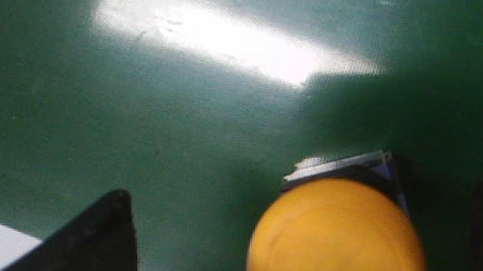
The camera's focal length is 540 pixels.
How far are the gripper fingertips from the yellow button? Roughly is fine. Spell it out.
one centimetre
